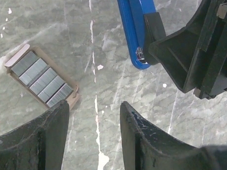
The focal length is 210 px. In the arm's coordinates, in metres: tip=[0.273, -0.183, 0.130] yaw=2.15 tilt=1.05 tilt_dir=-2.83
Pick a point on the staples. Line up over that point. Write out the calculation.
Staples: pixel (42, 79)
Spot straight below the gripper: (54, 101)
Gap right in the image ≈ -0.018 m
Gap up in the image ≈ 0.026 m
Image right, in the arm's axes = (cos(yaw), sin(yaw)) = (cos(2.15), sin(2.15)) = (-0.547, 0.837)
Image up, in the arm's axes = (-sin(yaw), cos(yaw)) = (-0.837, -0.547)
Move = gap right · image right + gap up · image up = -0.018 · (-0.547, 0.837) + 0.026 · (-0.837, -0.547) = (-0.012, -0.029) m
New position = tip + move = (0.273, -0.183) + (-0.012, -0.029) = (0.261, -0.212) m
Distance to move = √((-0.012)² + (-0.029)²) = 0.031 m
Already lined up (within 0.02 m)? 0.031 ≥ 0.02, so no
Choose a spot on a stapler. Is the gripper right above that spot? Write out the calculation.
Stapler: pixel (131, 14)
Spot straight below the gripper: (54, 101)
Gap right in the image ≈ 0.097 m
Gap up in the image ≈ 0.122 m
Image right, in the arm's axes = (cos(yaw), sin(yaw)) = (cos(2.15), sin(2.15)) = (-0.547, 0.837)
Image up, in the arm's axes = (-sin(yaw), cos(yaw)) = (-0.837, -0.547)
Move = gap right · image right + gap up · image up = 0.097 · (-0.547, 0.837) + 0.122 · (-0.837, -0.547) = (-0.155, 0.014) m
New position = tip + move = (0.273, -0.183) + (-0.155, 0.014) = (0.118, -0.169) m
Distance to move = √((-0.155)² + 0.014²) = 0.156 m
Lined up (within 0.02 m)? 0.156 ≥ 0.02, so no
